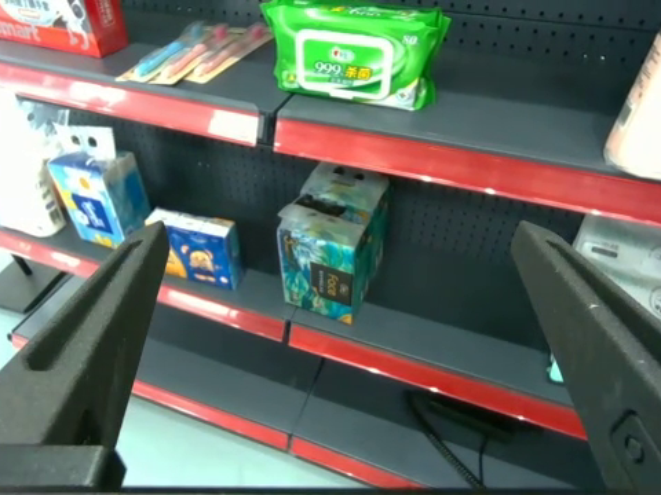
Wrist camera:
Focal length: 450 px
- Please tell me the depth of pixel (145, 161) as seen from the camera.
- 98.3 cm.
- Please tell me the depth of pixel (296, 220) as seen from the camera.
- 69.0 cm.
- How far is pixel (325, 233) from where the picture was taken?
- 68.4 cm.
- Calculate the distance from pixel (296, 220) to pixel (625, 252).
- 53.2 cm.
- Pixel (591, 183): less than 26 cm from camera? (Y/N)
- N.
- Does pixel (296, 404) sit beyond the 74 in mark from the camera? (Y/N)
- N.
